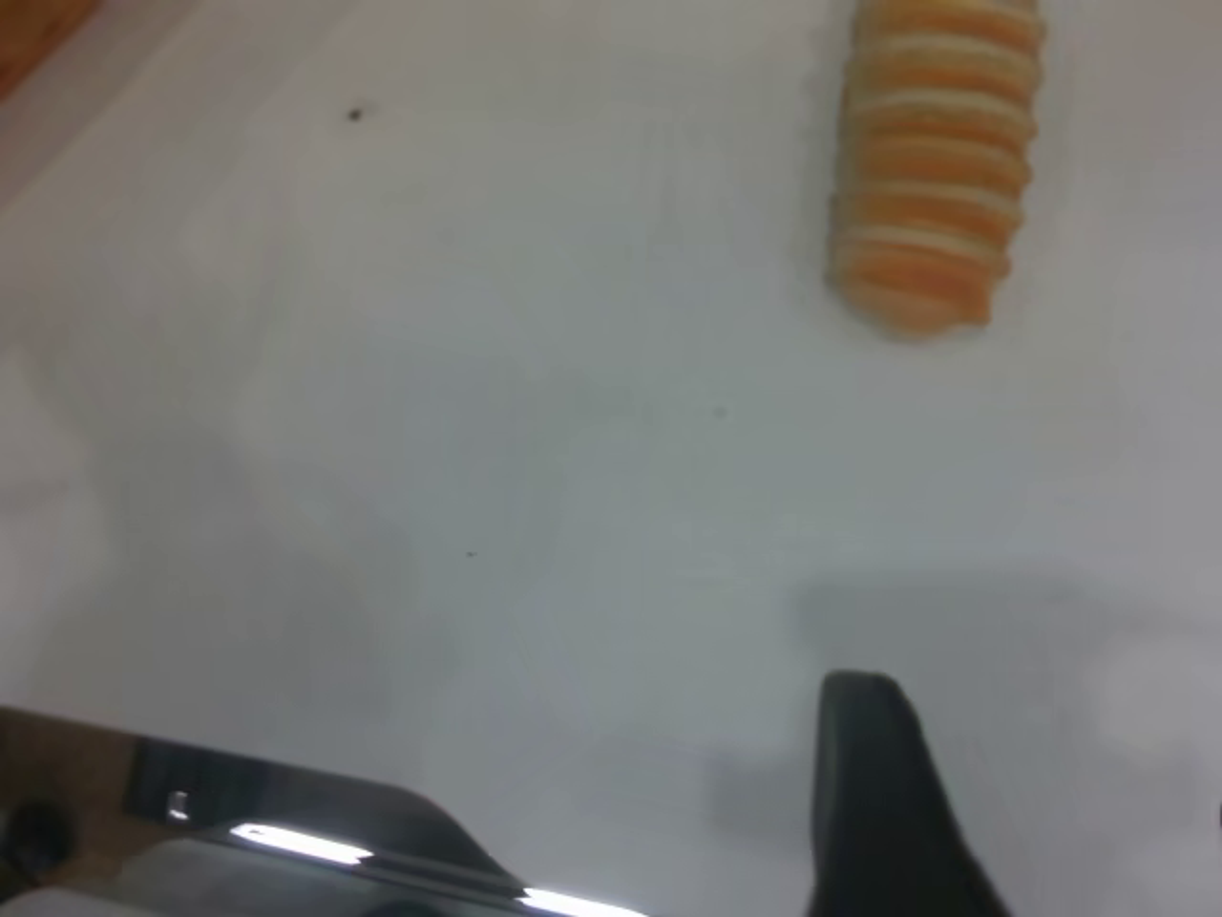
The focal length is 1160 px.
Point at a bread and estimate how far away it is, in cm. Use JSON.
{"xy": [934, 151], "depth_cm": 37.3}
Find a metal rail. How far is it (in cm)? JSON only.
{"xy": [302, 837], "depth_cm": 41.6}
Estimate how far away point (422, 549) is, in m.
0.422
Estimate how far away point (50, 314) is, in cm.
44.9
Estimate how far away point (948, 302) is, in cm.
37.4
